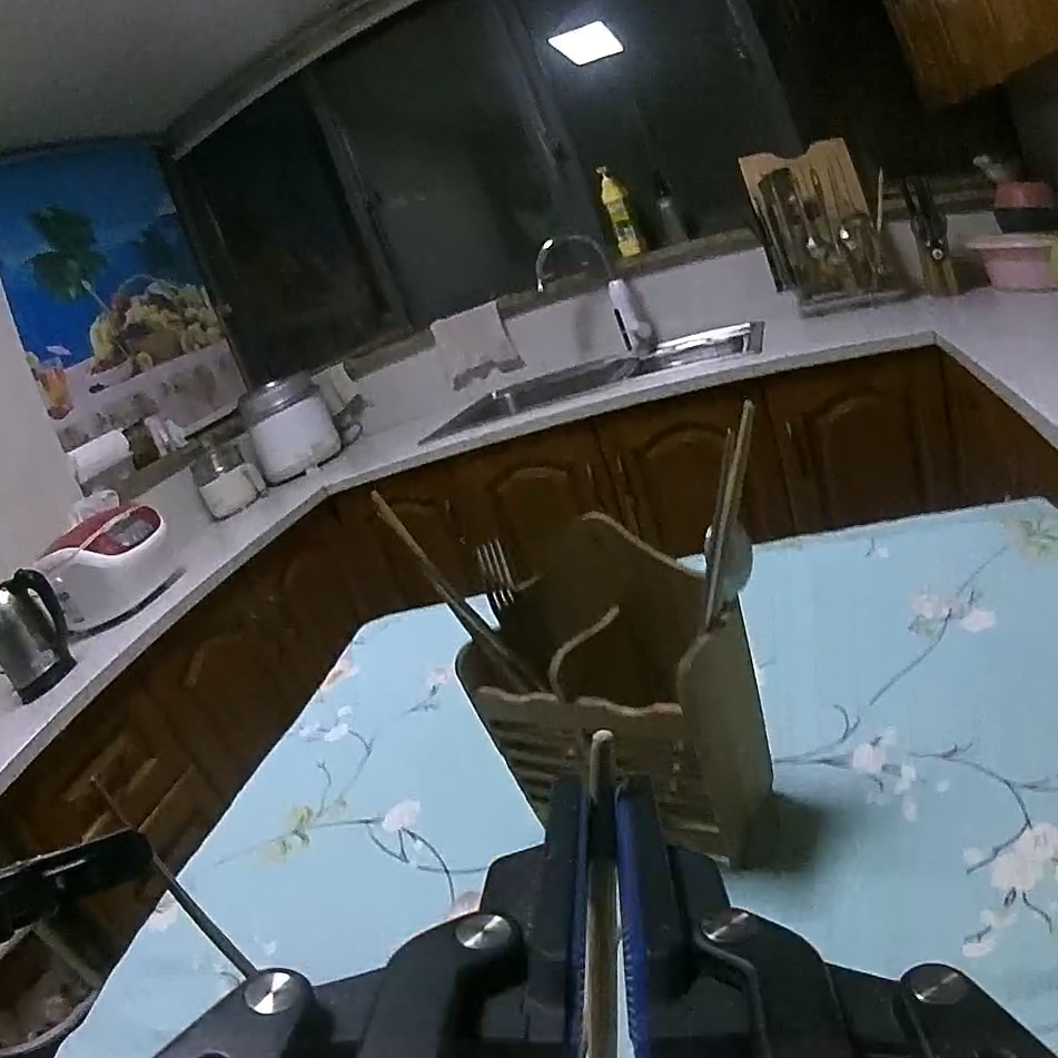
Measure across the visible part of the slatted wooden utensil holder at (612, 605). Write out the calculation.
Physical size ~ 18.3 cm
Opposite edges: (505, 622), (770, 790)
Size in pixels = sqrt((770 - 505)**2 + (790 - 622)**2) = 314 px
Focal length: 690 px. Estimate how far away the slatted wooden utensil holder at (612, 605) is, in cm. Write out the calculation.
Distance = focal length * physical size / size in pixels = 690 * 18.3 / 314 = 40.2 cm
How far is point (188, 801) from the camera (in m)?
1.110
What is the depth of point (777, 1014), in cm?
6.3
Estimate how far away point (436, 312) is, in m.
2.003
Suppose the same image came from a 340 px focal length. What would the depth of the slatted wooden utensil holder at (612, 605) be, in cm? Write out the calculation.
Distance = focal length * physical size / size in pixels = 340 * 18.3 / 314 = 19.8 cm
